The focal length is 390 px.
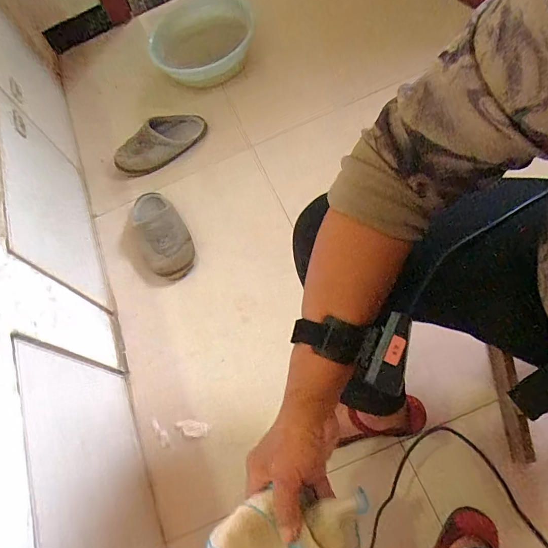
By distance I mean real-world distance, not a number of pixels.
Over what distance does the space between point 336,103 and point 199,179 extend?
42.0cm

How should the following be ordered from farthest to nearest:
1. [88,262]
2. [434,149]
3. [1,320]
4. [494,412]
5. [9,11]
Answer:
[9,11], [88,262], [494,412], [1,320], [434,149]

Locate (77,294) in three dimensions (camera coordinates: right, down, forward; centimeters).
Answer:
(-39.1, 4.2, 76.9)

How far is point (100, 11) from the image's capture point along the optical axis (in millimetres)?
1450

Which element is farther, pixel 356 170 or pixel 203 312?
pixel 203 312

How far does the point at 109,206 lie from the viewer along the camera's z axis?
1.031m

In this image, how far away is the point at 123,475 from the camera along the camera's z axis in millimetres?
674

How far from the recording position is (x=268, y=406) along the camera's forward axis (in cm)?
77.1

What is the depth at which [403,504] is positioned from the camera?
0.641m

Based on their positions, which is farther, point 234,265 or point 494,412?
point 234,265

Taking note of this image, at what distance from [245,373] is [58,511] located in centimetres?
38.4

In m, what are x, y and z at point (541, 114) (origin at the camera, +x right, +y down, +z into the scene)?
(0.146, -0.087, 0.217)

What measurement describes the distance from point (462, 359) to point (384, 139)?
0.566 metres

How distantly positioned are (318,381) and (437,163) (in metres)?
0.191

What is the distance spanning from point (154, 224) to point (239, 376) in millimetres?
401

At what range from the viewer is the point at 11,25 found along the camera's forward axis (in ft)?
4.238

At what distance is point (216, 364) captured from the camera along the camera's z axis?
2.633ft

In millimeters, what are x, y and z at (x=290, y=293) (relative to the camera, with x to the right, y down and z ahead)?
(36, 45, 872)

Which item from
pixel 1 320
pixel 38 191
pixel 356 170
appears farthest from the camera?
pixel 38 191

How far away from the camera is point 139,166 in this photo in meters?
1.051

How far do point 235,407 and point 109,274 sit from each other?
1.517 feet

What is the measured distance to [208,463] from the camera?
2.381 ft

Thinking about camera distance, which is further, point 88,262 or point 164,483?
point 88,262
